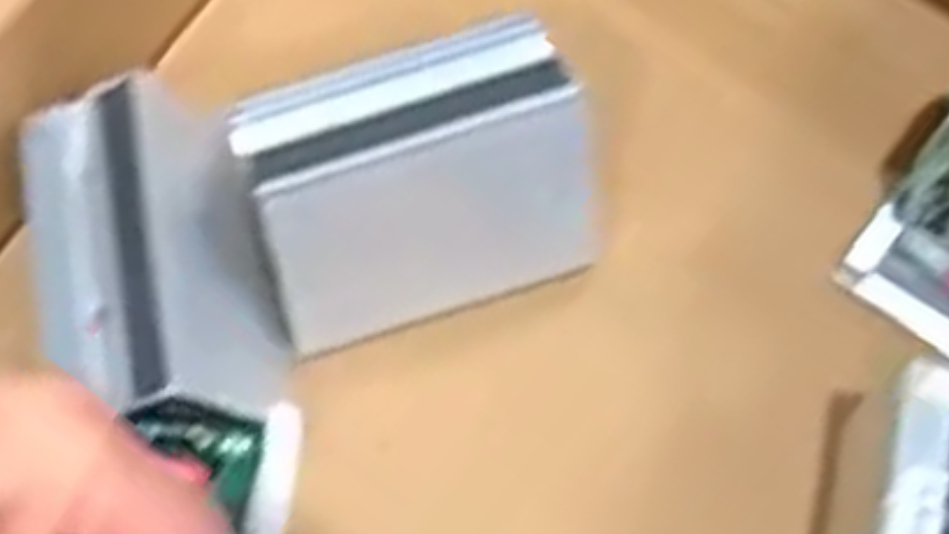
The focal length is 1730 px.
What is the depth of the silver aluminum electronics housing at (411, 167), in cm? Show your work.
Edge pixels: (258, 236), (592, 131)
Real span ≈ 11.8 cm
Span in the image = sqrt((592 - 258)^2 + (236 - 131)^2) = 350 px
Depth = focal length * real span / span in the image = 1730 * 11.8 / 350 = 58.3 cm
